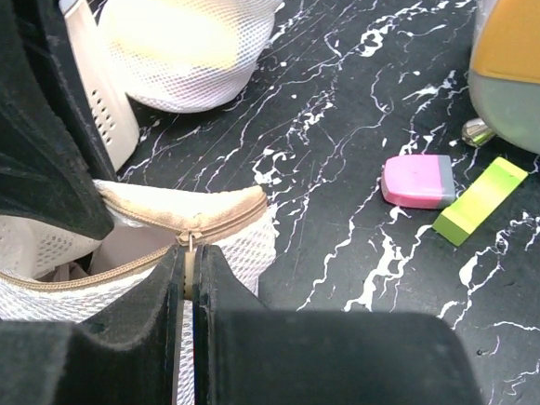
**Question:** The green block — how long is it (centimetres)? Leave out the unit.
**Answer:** 7.9

